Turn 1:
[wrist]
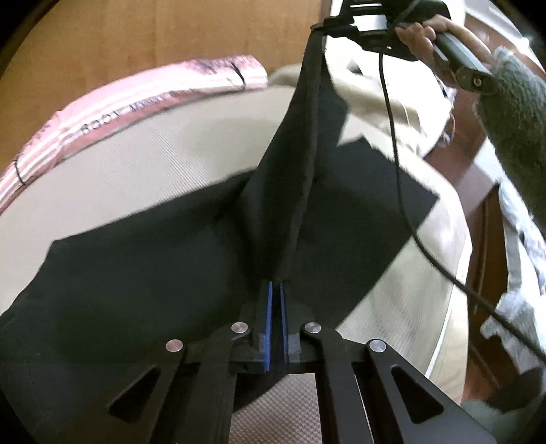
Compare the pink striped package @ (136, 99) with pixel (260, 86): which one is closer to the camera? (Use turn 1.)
the pink striped package @ (136, 99)
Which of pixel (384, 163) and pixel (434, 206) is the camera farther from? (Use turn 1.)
It would be pixel (384, 163).
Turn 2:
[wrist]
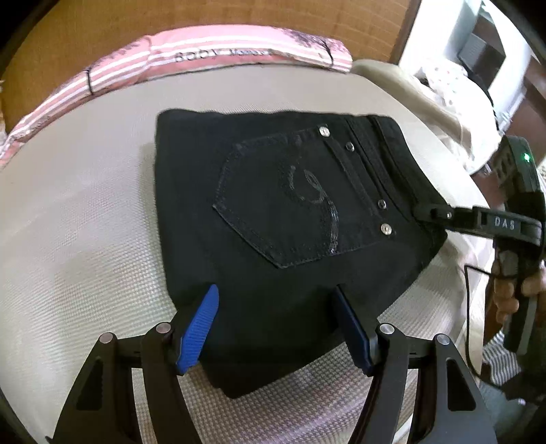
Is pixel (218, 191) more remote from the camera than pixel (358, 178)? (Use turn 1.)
No
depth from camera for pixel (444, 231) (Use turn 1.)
Somewhere near 237 mm.
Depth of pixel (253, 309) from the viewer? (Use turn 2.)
I'd say 128 mm.
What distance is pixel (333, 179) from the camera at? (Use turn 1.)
I'd say 257 mm.
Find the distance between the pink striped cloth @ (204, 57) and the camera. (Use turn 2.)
That's 303 mm.
